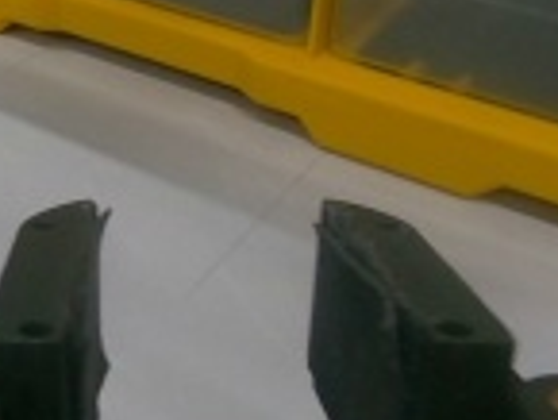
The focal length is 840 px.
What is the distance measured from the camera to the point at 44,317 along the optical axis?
76 mm

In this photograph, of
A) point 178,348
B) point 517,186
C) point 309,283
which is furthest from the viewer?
point 517,186

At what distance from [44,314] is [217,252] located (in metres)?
0.153

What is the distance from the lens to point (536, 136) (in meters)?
0.242

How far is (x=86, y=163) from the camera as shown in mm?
258

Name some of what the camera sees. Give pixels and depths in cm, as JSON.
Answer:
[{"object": "cabinet", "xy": [482, 125], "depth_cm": 24.5}]

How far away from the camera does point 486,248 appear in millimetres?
242

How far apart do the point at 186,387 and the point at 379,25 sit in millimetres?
125

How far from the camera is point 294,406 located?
0.624 feet

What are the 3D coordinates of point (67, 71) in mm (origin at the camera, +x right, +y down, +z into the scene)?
(-78, -51, 302)

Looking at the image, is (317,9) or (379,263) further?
(317,9)

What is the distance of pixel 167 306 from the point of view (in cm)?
21.1

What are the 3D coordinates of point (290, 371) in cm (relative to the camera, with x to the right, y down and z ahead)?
(0.2, 3.8, 19.8)

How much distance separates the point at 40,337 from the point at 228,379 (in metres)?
0.123

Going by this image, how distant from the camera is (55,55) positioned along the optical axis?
312 millimetres

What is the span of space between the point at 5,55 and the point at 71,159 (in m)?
0.077

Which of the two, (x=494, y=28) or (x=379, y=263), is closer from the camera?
(x=379, y=263)

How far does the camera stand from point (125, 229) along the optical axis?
23.4 centimetres
